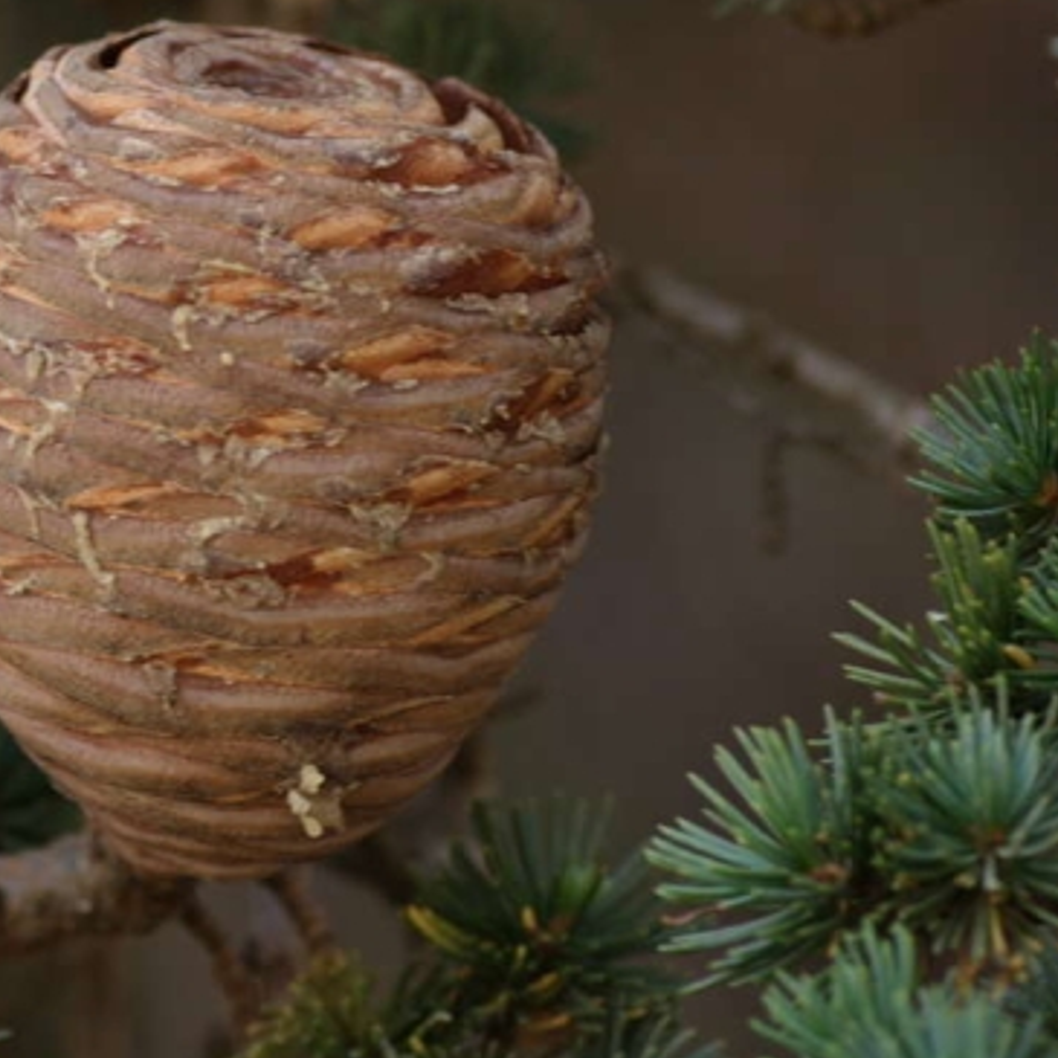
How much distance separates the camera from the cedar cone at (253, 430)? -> ~30.0 cm
